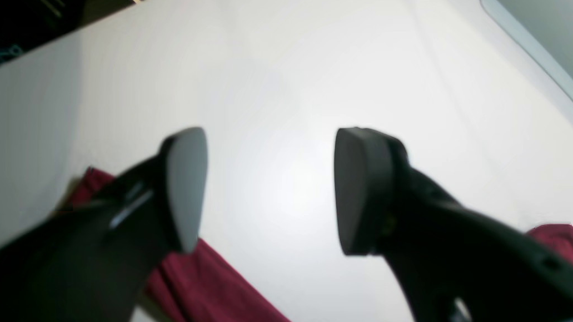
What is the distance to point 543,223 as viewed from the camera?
0.370m

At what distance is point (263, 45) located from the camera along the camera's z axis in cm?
31.3

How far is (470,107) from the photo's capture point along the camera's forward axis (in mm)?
413

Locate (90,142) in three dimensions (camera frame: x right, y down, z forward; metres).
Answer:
(-0.141, -0.013, 0.211)

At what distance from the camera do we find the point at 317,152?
0.941ft

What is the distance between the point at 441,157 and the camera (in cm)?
34.9

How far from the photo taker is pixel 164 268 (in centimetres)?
19.4

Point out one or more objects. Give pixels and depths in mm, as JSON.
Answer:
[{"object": "shirt", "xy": [224, 301], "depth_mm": 204}]

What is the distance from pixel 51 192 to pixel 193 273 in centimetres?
10.7

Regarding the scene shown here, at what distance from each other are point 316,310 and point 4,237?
0.211m

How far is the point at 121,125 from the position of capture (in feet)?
0.737

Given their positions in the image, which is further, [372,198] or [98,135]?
[98,135]

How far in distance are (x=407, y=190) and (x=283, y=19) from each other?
0.312 meters

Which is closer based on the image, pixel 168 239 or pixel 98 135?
pixel 168 239

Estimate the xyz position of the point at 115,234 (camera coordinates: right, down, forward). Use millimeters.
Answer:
(-38, 16, 66)

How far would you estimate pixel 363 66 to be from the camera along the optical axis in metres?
0.362

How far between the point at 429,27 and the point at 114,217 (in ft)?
1.665

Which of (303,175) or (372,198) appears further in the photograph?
(303,175)
